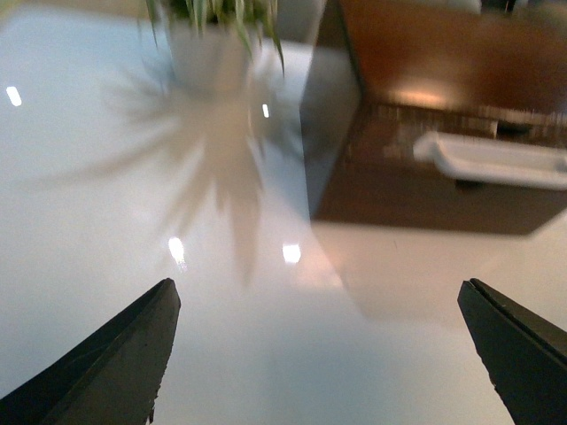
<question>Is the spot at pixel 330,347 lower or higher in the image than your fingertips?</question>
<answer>Lower</answer>
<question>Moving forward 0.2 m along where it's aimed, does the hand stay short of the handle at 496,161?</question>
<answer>Yes</answer>
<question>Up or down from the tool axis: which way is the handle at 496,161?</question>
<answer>Down</answer>
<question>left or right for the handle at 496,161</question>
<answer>Right</answer>
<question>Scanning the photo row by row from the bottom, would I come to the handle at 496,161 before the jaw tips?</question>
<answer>No</answer>
